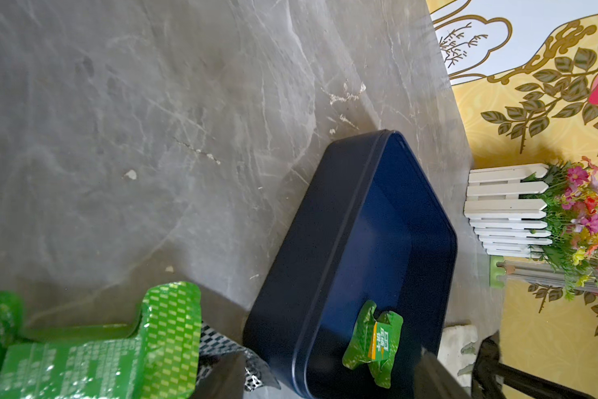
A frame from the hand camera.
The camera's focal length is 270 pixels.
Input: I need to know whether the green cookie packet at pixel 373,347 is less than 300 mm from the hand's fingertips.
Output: Yes.
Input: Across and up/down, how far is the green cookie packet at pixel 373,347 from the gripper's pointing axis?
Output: 45 mm right, 129 mm down.
